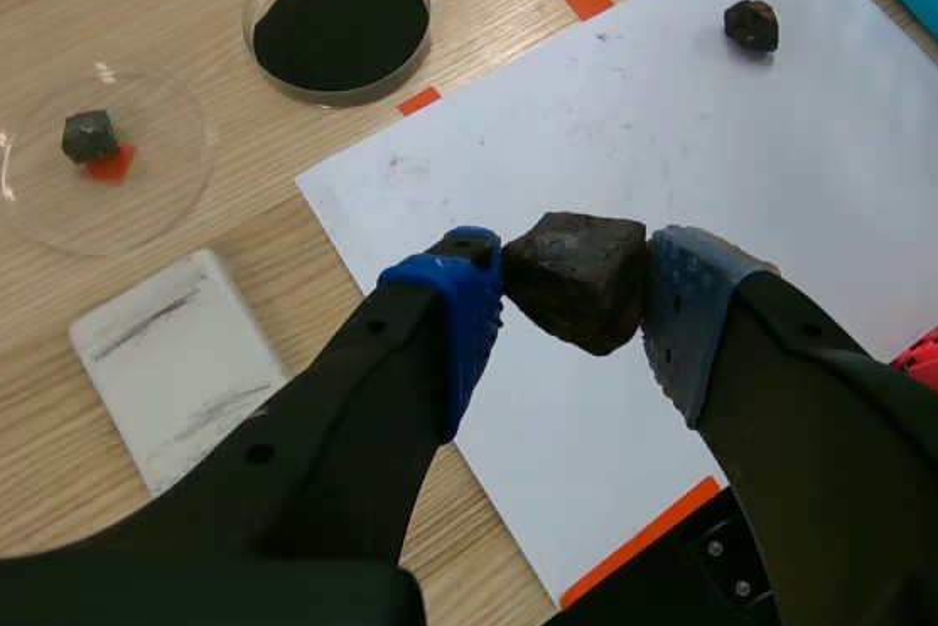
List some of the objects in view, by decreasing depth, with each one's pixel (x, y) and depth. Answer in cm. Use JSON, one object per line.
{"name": "orange tape strip", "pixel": [427, 97], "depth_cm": 31.2}
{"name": "orange tape strip", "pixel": [706, 490], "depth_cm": 25.9}

